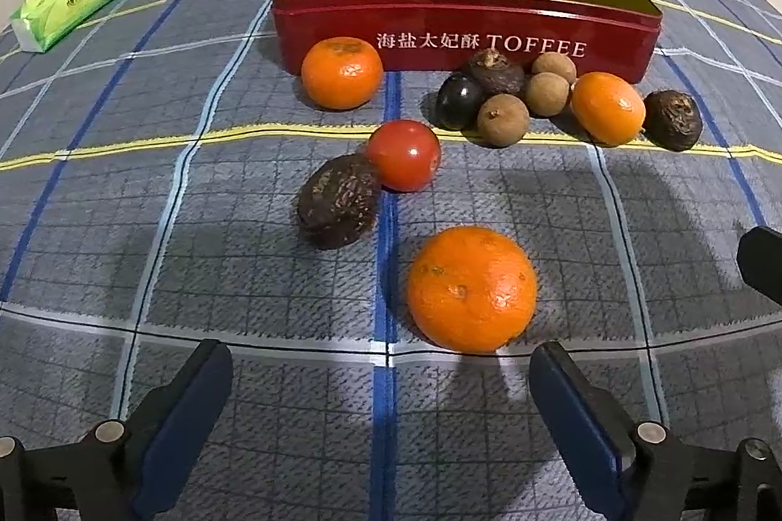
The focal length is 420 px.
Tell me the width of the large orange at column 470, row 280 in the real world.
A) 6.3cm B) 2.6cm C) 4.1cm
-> C)
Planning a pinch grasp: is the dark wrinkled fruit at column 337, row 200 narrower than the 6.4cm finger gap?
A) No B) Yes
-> B)
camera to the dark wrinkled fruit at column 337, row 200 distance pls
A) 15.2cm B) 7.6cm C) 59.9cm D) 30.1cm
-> A)
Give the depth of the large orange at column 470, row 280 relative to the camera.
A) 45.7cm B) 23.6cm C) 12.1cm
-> C)
